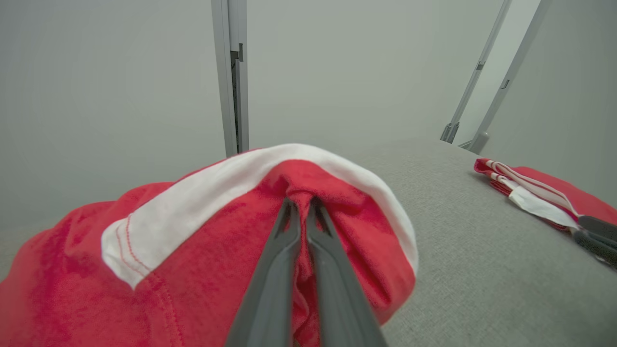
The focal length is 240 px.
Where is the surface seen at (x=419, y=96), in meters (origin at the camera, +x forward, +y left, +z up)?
(0.862, -0.407, 0.323)

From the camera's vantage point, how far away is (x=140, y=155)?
1.563ft

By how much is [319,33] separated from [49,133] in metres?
0.56

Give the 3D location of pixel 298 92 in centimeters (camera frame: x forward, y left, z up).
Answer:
(60.7, 2.6, 23.6)

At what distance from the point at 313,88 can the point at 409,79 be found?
1.250 ft

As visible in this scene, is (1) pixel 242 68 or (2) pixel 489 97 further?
(2) pixel 489 97

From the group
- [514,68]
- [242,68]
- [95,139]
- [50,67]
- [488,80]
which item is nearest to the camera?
[50,67]

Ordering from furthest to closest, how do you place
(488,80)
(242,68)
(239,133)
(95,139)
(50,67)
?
(488,80)
(239,133)
(242,68)
(95,139)
(50,67)

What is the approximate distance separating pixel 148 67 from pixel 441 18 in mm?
817

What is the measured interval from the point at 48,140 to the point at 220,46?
343mm

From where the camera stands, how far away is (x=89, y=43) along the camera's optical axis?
345 millimetres

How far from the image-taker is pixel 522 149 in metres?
0.83

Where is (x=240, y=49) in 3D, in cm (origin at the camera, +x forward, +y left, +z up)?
(48.3, 14.1, 27.9)

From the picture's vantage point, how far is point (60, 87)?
35.3 centimetres

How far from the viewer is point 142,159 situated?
48.3 cm

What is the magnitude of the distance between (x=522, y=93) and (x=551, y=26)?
8.23 inches

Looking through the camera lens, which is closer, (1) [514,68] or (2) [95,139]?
(2) [95,139]

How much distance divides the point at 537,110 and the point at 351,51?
68.9cm

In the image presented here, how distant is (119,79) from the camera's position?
1.286 feet

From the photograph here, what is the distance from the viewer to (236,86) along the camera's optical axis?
51.9 centimetres

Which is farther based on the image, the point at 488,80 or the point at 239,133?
the point at 488,80

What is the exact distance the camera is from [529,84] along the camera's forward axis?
0.77m

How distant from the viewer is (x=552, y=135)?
741 mm
